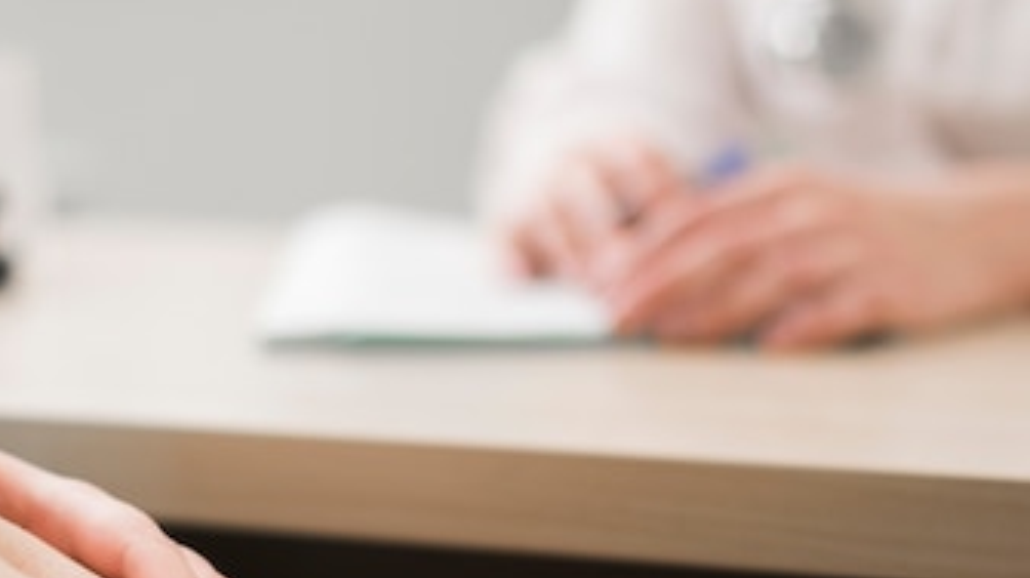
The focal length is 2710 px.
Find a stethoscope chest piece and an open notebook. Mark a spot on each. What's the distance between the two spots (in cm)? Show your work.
Stethoscope chest piece: at (816, 26), depth: about 172.7 cm
Open notebook: at (413, 287), depth: about 149.6 cm
Offset across the image: about 31.4 cm
Depth offset = 172.7 - 149.6 = 23.1 cm
Total distance = sqrt(offset across the image^2 + depth offset^2) = sqrt(31.4^2 + 23.1^2) = 39.0 cm
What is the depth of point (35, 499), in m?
1.064
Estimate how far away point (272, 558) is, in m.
1.604
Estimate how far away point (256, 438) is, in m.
1.202
